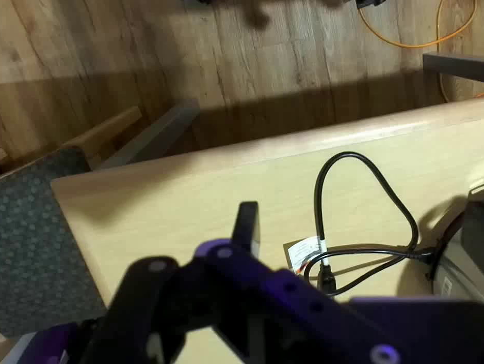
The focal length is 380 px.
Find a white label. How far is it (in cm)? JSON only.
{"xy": [303, 251], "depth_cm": 57.6}
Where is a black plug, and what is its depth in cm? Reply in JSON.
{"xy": [326, 277], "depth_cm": 57.5}
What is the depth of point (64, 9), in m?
1.182
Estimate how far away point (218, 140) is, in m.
1.325
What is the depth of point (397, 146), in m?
0.524
